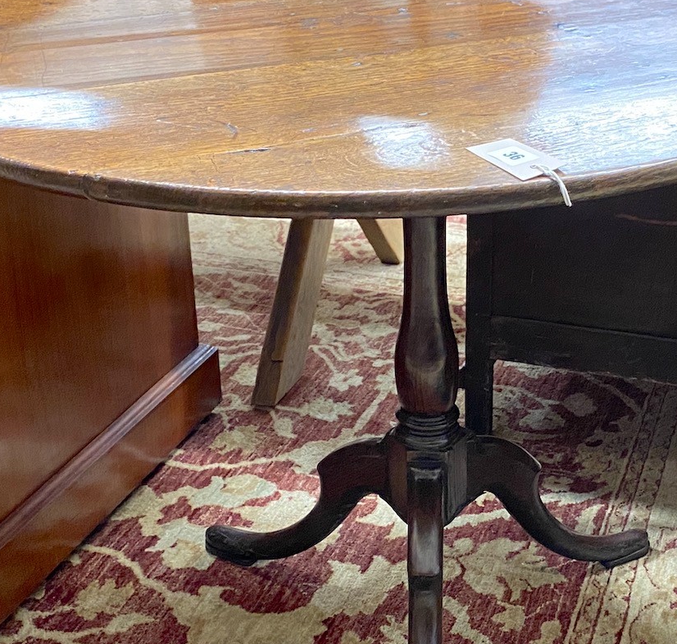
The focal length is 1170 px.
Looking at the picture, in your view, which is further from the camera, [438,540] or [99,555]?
[99,555]

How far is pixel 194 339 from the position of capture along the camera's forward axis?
1.98 metres

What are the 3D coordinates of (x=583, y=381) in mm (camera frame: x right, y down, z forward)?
(448, 108, 2116)

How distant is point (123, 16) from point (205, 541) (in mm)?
759

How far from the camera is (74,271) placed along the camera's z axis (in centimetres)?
162

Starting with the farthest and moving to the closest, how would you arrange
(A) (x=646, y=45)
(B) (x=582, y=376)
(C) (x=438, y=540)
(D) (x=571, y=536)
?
(B) (x=582, y=376) > (D) (x=571, y=536) > (C) (x=438, y=540) > (A) (x=646, y=45)

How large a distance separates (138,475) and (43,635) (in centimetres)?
36

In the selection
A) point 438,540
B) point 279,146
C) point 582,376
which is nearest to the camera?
point 279,146

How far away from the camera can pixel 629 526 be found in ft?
5.49

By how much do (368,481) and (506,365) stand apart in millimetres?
734

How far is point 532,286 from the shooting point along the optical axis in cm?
179

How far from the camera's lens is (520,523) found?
155 cm

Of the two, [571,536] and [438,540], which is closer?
[438,540]

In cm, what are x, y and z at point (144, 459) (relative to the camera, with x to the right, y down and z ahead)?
(-30, 21, 183)

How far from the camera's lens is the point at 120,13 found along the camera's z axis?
4.13 feet

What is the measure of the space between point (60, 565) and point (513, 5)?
3.18ft

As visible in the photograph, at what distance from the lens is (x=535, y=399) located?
2051 mm

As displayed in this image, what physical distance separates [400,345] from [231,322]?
1.10 metres

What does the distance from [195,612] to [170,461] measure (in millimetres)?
403

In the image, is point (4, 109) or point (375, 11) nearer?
point (4, 109)

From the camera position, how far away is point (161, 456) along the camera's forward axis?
1.88 meters

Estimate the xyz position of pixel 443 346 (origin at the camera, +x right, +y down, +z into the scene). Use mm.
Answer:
(118, 28, 1320)

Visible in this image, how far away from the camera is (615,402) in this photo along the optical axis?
203 centimetres
